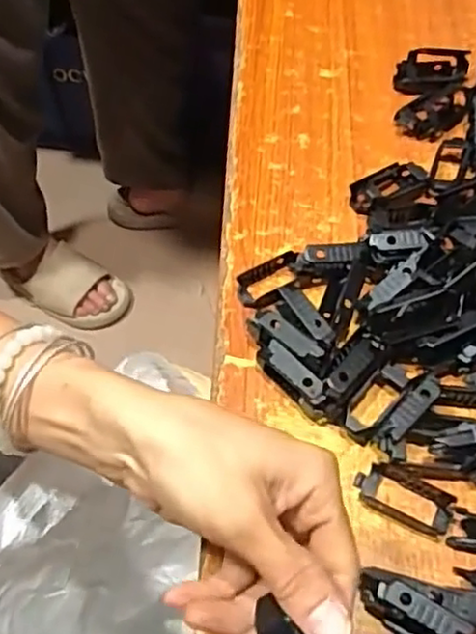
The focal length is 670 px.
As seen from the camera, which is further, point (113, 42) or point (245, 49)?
point (113, 42)

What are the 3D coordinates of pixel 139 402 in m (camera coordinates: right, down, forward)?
(-0.039, 0.034, 0.262)

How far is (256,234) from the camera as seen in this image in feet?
1.47

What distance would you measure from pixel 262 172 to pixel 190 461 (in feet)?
0.92

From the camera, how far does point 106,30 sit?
35.85 inches

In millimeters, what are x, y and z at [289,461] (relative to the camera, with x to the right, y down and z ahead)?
(19, 54, 250)

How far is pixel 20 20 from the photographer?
72.1 cm

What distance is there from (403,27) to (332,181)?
18.3 centimetres

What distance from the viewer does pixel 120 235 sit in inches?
46.80

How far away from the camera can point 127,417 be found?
25.9 centimetres

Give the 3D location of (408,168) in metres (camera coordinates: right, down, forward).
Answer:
(0.119, -0.103, 0.466)

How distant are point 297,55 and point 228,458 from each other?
39.8cm

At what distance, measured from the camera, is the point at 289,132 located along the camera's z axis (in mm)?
496

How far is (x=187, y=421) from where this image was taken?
9.89 inches

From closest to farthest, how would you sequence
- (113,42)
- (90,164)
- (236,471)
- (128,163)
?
(236,471), (113,42), (128,163), (90,164)

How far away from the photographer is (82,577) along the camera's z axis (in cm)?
45.5

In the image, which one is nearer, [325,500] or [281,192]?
[325,500]

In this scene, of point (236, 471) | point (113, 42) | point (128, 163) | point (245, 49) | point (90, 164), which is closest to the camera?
point (236, 471)

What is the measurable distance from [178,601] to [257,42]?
1.459 feet

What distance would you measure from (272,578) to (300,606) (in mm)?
14

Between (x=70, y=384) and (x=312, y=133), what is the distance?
0.30 m

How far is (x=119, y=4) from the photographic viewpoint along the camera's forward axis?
0.87 m

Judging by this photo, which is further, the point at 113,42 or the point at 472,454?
the point at 113,42
